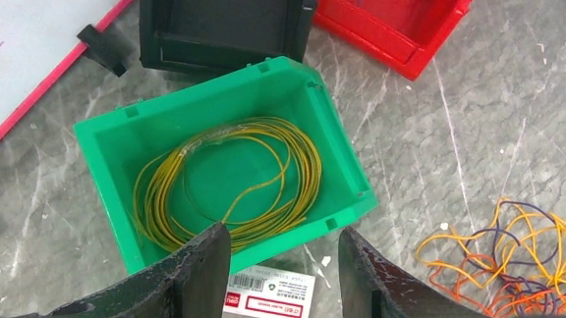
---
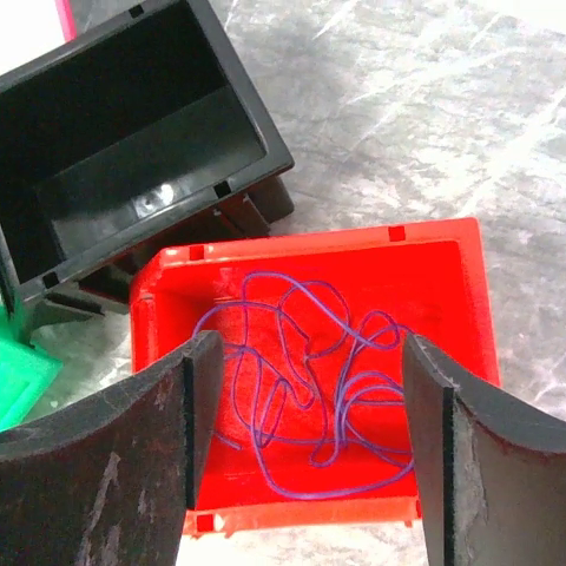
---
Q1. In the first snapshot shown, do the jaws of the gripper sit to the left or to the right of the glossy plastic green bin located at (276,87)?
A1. right

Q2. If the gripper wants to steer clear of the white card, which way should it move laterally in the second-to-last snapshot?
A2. right

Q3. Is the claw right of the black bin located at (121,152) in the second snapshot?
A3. Yes.

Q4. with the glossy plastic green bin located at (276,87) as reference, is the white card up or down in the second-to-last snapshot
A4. down

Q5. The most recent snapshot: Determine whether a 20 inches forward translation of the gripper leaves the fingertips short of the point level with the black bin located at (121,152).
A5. No.

